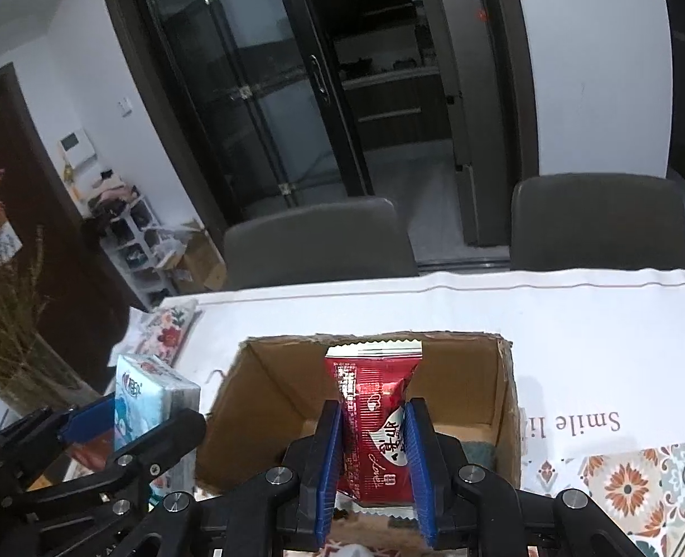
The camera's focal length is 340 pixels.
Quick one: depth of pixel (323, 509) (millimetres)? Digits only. 66
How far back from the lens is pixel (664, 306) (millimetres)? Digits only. 331
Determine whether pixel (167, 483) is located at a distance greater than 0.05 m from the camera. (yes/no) yes
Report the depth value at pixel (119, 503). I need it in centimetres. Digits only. 7.5
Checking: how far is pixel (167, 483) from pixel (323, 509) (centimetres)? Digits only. 11.6
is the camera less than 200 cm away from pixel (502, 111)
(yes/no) yes
